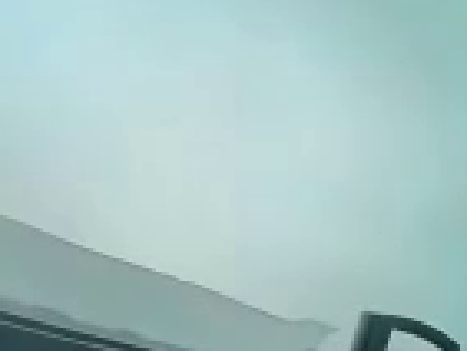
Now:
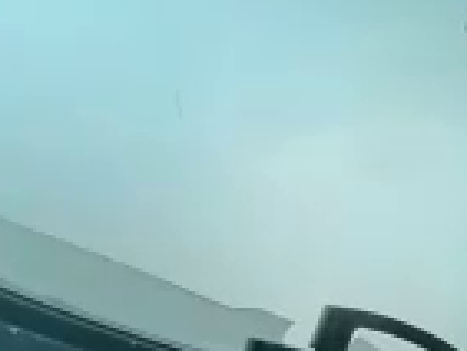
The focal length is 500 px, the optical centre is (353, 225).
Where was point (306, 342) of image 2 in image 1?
[348, 348]
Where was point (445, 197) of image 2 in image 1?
[431, 199]
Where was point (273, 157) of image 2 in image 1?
[313, 162]
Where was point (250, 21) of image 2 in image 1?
[295, 12]
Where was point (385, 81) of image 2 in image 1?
[395, 85]
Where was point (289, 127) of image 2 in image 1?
[326, 131]
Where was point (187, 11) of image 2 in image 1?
out of view
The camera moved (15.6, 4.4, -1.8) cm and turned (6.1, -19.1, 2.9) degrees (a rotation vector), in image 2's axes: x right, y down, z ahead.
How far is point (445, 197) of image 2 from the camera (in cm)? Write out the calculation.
Same point in image 1: (431, 199)
Lens distortion: small
Corrected for the turn = (431, 199) rotated by (-6.1, 19.1, -2.9) degrees = (618, 244)
Shift in x = 618 - 445 = 173 px
Pixels from centre = 618 - 353 = 265 px
Depth = (focal length · move right - pixels from centre · move ahead) / shift = (500 · 15.6 - 265 · (-1.8)) / 173 = (7800 - (-477)) / 173 = 8277 / 173 = 47.8 cm
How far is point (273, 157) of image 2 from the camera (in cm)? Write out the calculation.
Same point in image 1: (313, 162)
Lens distortion: small
Corrected for the turn = (313, 162) rotated by (-6.1, 19.1, -2.9) degrees = (480, 213)
Shift in x = 480 - 273 = 207 px
Pixels from centre = 480 - 353 = 127 px
Depth = (focal length · move right - pixels from centre · move ahead) / shift = (500 · 15.6 - 127 · (-1.8)) / 207 = (7800 - (-228.6)) / 207 = 8028.6 / 207 = 38.8 cm
